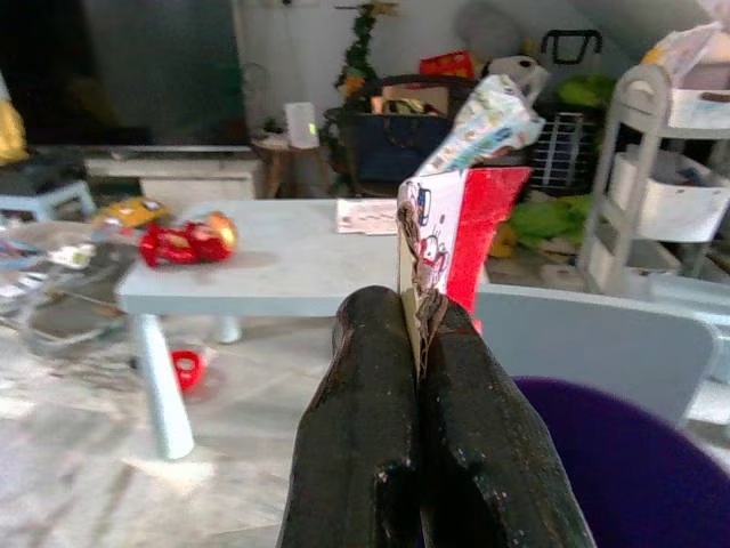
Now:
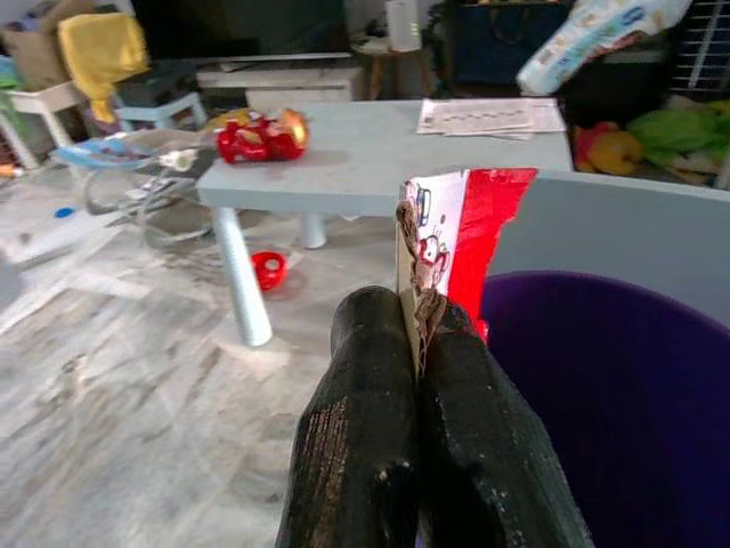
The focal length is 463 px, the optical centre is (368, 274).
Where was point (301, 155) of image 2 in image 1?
[228, 257]
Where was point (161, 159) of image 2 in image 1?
[52, 256]
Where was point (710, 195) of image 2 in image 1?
[618, 304]
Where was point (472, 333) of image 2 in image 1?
on the gripper
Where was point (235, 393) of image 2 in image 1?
[154, 518]
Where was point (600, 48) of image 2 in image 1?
[480, 157]
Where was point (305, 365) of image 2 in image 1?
[233, 473]
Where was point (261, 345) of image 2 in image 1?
[184, 456]
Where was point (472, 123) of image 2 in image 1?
[387, 223]
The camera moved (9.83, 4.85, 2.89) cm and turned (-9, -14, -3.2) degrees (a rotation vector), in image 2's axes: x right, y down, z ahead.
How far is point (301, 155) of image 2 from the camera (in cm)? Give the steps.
In image 1: (228, 257)
Lens distortion: small
With the camera's turn undone = (228, 257) rotated by (9, 14, 3.2) degrees = (347, 181)
Disparity in x = 347 - 301 = 46 px
Pixels from centre = 347 - 368 = -21 px
Depth = (focal length × move right - pixels from centre × move ahead) / disparity = (463 × 9.83 - (-21) × 2.89) / 46 = (4551.29 - (-60.69)) / 46 = 4611.98 / 46 = 100.3 cm
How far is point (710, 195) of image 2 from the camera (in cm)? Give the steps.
In image 1: (618, 304)
Lens distortion: small
With the camera's turn undone = (618, 304) rotated by (9, 14, 3.2) degrees = (790, 250)
Disparity in x = 790 - 710 = 80 px
Pixels from centre = 790 - 368 = 422 px
Depth = (focal length × move right - pixels from centre × move ahead) / disparity = (463 × 9.83 - 422 × 2.89) / 80 = (4551.29 - 1219.58) / 80 = 3331.71 / 80 = 41.6 cm
